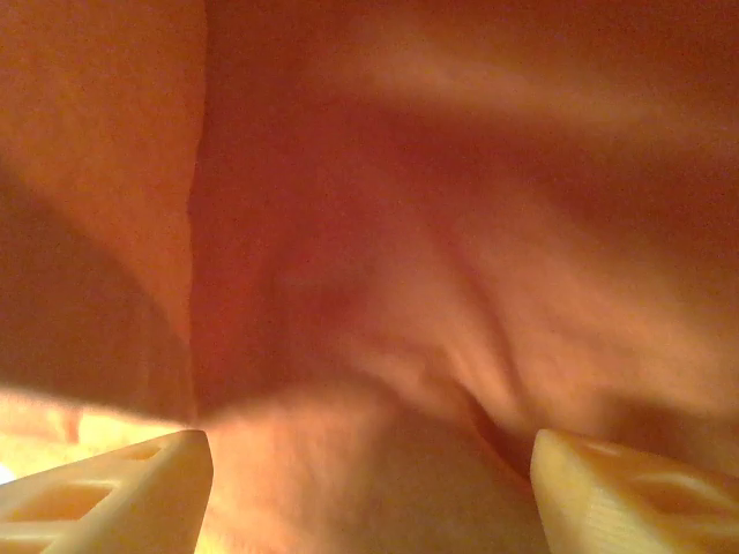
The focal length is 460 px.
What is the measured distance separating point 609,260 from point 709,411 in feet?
0.14

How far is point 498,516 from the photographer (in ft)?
0.36

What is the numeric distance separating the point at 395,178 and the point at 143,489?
0.345ft

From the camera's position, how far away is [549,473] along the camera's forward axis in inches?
3.43

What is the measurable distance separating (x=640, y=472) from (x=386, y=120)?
113mm

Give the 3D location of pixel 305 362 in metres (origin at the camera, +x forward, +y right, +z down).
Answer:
(0.137, -0.019, 0.024)

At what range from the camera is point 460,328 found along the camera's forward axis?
0.13 meters

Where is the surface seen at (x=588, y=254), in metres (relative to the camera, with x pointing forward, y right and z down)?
(0.121, 0.059, -0.007)

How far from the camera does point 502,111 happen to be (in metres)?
0.13

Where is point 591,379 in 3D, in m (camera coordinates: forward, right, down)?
(0.115, 0.057, 0.025)

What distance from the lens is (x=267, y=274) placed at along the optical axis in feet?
0.48

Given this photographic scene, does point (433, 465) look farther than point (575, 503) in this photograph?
Yes

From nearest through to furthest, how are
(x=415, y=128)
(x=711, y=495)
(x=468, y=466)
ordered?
(x=711, y=495) → (x=468, y=466) → (x=415, y=128)

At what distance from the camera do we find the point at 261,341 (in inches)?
5.54

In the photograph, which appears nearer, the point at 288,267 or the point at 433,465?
the point at 433,465

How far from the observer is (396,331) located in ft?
0.44

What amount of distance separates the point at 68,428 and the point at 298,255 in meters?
0.10

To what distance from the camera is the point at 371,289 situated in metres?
0.14

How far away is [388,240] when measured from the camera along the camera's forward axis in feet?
0.46

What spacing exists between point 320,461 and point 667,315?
9.9cm

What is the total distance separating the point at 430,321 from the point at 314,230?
0.154 feet

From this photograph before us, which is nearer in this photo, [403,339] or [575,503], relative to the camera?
[575,503]

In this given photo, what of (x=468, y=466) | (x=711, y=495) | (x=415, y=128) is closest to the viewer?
(x=711, y=495)
